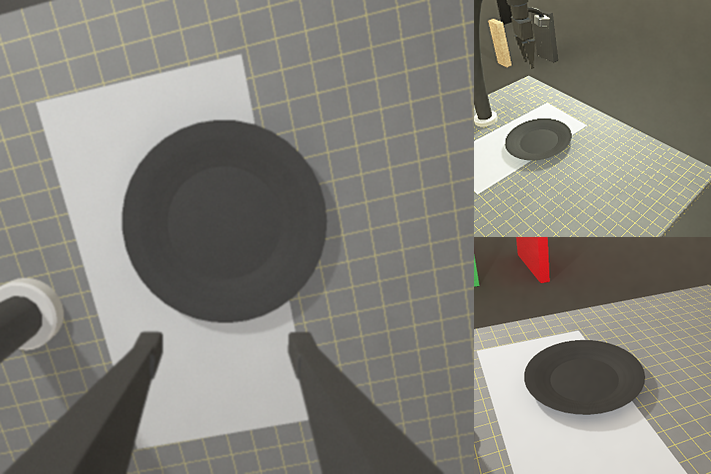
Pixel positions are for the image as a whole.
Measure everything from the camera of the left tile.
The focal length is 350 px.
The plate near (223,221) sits 314mm from the gripper's fingertips.
